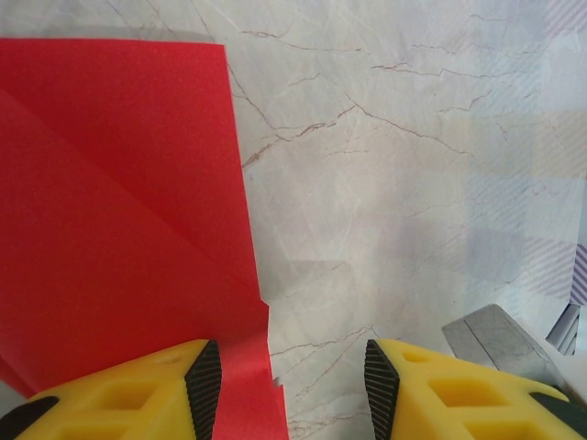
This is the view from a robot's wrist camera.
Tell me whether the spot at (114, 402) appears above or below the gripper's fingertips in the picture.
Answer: Below.
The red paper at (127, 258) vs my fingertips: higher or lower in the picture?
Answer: Higher.
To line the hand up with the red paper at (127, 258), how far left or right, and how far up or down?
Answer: Left by 3.6 centimetres, then up by 3.1 centimetres.
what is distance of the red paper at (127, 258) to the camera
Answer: 7.7 centimetres.
